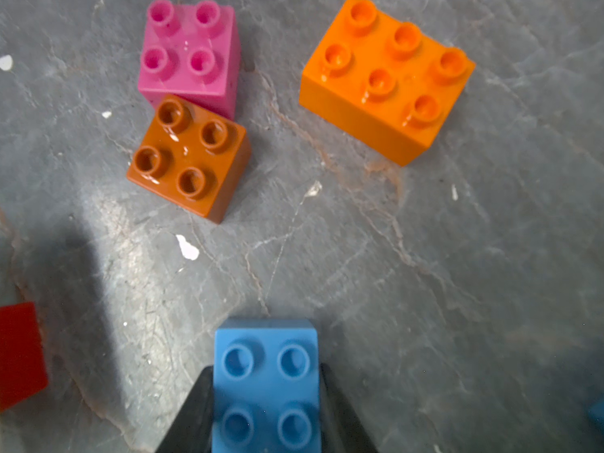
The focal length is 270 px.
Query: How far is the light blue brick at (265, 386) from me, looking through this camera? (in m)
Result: 0.079 m or so.
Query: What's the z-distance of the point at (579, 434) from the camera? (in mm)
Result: It's about 107 mm away.
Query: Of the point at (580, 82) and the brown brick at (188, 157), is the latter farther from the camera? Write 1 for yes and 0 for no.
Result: 0
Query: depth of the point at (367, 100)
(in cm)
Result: 9.3 cm.
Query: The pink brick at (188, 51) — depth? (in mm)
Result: Somewhere near 90 mm.
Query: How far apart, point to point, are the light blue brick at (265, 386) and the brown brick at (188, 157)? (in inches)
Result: They're about 2.8 in apart.
